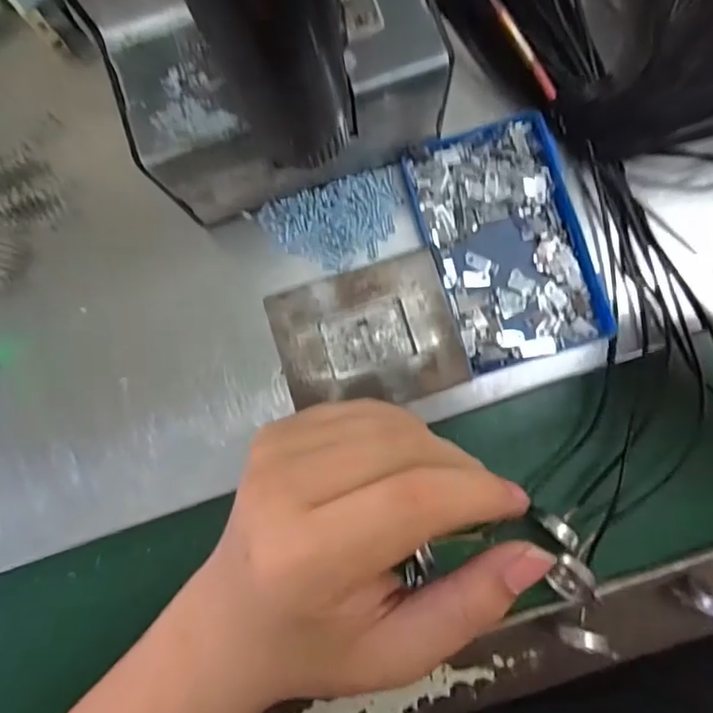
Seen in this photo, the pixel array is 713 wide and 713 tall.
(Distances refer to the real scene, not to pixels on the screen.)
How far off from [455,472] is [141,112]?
0.168 metres

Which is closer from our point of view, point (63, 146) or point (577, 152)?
point (577, 152)

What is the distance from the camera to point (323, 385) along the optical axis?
0.248 meters

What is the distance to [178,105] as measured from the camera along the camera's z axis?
0.202m

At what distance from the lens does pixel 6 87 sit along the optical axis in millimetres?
317

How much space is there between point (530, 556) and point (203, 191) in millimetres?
187

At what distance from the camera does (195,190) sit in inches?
9.18

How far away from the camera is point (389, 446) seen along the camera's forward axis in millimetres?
178

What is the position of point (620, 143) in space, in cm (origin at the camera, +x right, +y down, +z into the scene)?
(12.4, -10.0, 25.8)

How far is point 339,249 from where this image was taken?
0.271 metres

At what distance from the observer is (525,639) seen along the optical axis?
281 mm

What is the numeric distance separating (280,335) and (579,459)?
0.157 m

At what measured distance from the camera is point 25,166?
27.9 centimetres

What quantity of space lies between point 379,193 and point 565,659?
245 mm

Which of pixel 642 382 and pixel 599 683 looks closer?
pixel 642 382

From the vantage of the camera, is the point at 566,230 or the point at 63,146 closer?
the point at 566,230

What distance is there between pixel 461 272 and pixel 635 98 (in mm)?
109

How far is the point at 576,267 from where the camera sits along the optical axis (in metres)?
0.262

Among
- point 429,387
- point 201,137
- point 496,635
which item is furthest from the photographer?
point 496,635

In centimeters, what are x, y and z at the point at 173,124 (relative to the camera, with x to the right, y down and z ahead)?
(-6.6, -8.5, 20.3)

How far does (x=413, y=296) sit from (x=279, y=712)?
0.708 feet

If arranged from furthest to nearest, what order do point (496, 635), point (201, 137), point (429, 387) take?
point (496, 635) > point (429, 387) > point (201, 137)

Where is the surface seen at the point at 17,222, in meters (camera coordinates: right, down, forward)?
(-0.170, -0.068, 0.282)
